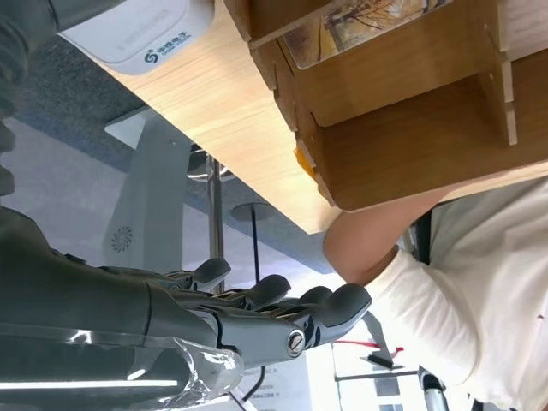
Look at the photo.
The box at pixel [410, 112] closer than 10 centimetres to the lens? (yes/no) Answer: no
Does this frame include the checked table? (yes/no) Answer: no
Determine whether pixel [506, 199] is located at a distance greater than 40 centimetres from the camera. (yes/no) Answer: yes
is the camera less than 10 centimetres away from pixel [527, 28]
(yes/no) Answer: no
